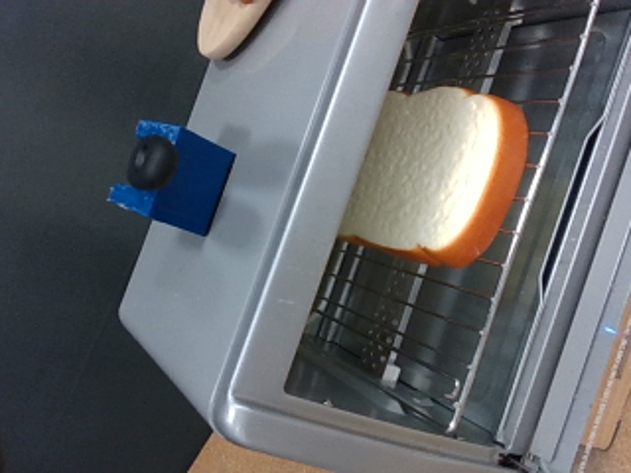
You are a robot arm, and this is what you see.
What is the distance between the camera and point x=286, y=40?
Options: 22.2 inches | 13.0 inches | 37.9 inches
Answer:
13.0 inches
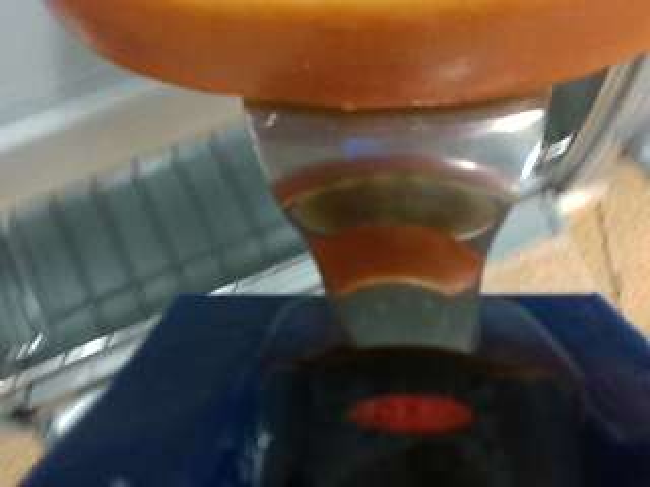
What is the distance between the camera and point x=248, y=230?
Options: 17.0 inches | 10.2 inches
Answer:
10.2 inches
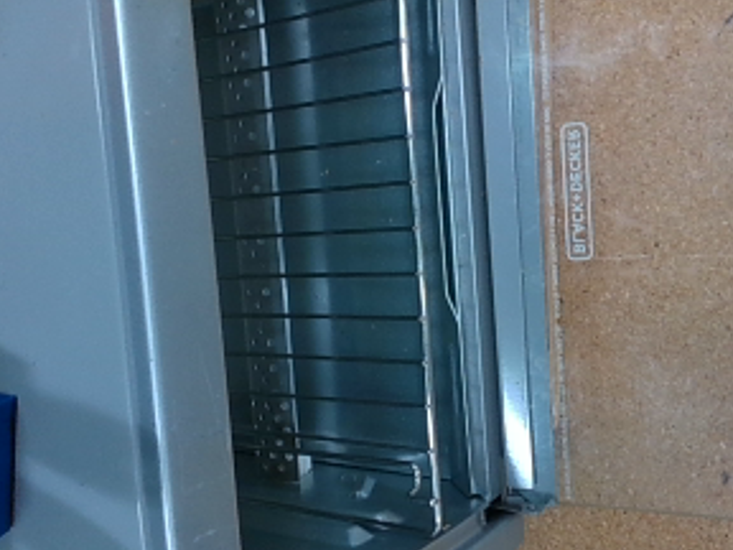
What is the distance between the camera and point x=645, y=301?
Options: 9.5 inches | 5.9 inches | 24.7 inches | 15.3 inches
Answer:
15.3 inches
